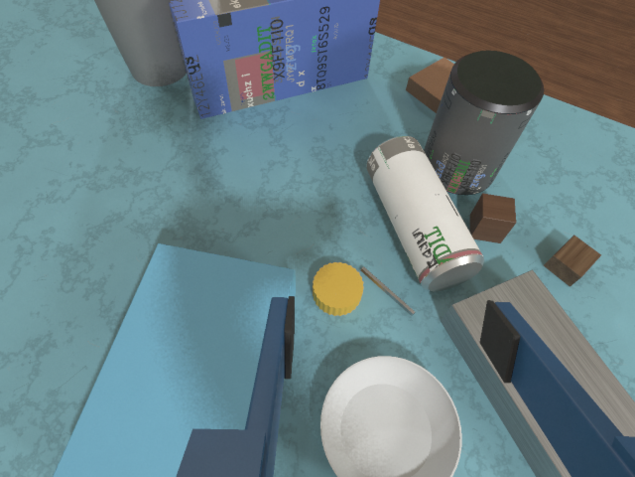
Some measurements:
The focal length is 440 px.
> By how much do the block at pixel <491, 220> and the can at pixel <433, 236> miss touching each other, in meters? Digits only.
0.018
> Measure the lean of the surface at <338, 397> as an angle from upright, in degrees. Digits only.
41
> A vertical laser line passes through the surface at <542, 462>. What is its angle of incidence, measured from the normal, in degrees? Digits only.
90
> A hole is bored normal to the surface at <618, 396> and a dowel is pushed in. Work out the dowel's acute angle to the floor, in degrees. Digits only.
90
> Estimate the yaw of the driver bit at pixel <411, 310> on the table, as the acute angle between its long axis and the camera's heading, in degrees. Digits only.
48
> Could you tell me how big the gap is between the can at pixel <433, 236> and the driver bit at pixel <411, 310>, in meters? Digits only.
0.019
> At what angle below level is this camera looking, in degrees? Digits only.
59
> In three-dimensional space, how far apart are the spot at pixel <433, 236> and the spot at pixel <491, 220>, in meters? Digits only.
0.067
